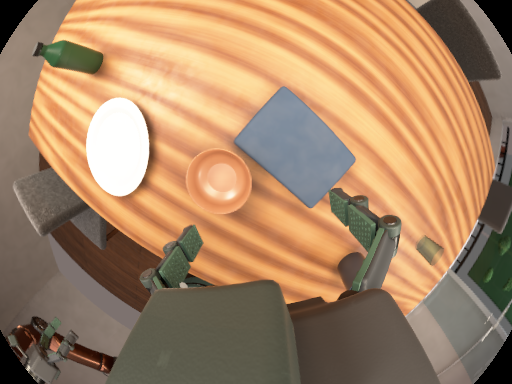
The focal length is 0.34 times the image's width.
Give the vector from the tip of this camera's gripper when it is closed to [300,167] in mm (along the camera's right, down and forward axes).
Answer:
(74, -71, 135)

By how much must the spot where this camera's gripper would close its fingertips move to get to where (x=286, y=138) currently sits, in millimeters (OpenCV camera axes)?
(47, -119, 120)

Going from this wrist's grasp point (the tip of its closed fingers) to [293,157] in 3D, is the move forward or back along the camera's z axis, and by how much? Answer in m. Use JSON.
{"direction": "forward", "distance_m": 0.130}

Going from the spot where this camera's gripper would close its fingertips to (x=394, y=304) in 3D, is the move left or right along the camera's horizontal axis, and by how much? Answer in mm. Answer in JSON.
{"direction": "right", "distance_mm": 32}

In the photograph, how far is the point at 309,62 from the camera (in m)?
0.27

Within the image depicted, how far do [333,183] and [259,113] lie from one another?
18.8 centimetres

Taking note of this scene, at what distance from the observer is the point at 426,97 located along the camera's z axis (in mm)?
257

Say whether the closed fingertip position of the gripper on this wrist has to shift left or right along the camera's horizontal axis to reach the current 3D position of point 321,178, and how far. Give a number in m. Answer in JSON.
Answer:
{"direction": "right", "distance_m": 0.116}

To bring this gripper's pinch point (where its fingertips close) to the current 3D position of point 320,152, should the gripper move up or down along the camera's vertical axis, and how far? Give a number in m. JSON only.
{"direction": "up", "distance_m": 0.098}

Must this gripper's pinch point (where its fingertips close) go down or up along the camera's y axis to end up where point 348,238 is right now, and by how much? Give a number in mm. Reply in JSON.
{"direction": "down", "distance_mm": 88}

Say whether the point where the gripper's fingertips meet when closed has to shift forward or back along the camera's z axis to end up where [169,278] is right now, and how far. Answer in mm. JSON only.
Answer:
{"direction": "back", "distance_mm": 61}

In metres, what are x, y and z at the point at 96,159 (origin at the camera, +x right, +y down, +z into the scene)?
(-0.425, -0.087, 0.324)

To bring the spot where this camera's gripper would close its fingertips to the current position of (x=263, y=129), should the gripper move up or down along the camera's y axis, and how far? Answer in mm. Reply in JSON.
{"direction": "up", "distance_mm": 134}

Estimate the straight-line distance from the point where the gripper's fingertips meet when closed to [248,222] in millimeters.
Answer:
207

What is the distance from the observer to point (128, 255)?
1429 millimetres

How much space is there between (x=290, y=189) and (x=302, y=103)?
15.8 cm

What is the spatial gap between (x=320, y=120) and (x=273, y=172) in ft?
0.42

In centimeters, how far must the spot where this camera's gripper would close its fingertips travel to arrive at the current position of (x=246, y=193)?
14.7

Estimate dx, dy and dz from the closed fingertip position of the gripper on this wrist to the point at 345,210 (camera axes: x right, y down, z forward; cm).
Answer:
(6.6, -1.2, -4.1)

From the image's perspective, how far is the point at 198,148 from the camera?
326 mm
